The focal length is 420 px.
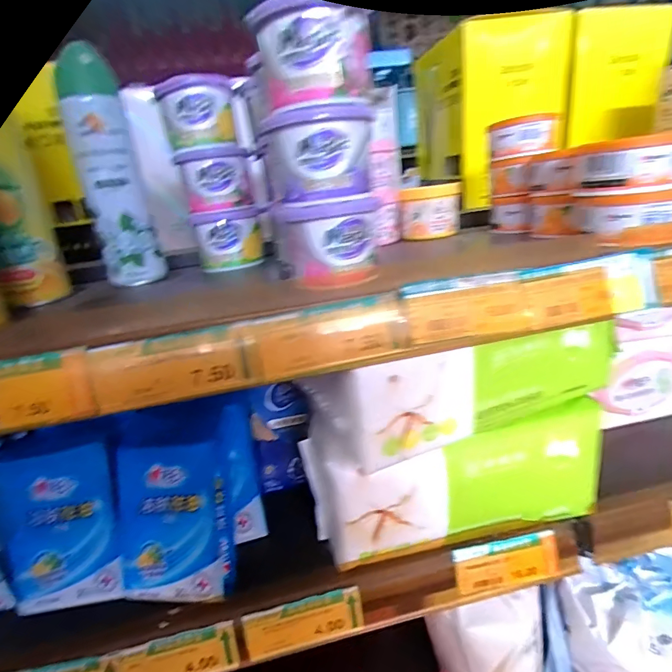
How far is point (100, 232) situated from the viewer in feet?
1.209

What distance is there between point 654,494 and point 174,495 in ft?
1.342

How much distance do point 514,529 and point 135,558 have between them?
0.307m

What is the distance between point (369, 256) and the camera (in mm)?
284

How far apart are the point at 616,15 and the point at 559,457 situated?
22.92 inches

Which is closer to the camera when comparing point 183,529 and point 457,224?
point 183,529

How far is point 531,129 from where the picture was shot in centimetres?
39.6

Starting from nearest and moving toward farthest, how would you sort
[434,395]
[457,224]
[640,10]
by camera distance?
[434,395] < [457,224] < [640,10]

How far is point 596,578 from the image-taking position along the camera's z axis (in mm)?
455

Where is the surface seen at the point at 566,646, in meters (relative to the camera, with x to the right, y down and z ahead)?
(0.249, 0.336, 0.453)

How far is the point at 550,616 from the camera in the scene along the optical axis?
0.468 meters

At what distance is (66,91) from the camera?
1.127ft

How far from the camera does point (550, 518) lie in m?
0.349

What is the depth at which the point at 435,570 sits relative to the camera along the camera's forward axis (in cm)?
33.7

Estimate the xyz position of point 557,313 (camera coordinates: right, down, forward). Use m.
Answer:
(0.142, -0.014, 0.267)

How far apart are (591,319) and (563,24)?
0.478 metres

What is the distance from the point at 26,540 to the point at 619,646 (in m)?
0.534

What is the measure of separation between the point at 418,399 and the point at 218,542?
0.193 metres

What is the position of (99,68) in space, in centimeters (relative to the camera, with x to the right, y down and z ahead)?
(-20.4, -23.0, 36.0)

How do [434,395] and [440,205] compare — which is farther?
[440,205]

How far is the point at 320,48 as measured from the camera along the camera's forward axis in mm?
237

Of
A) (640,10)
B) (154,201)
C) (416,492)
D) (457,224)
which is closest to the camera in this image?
(416,492)

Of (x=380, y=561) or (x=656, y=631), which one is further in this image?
(x=656, y=631)
